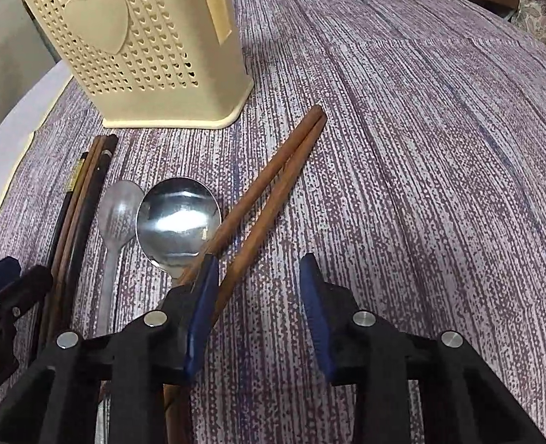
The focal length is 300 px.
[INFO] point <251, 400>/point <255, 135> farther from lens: Point <255, 135>.
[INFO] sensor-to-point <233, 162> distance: 17.7 centimeters.
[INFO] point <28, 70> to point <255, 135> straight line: 98.3 centimeters.
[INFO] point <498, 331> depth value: 10.2 centimeters.
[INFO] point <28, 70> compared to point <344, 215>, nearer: Point <344, 215>.
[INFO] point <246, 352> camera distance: 12.1 centimeters.
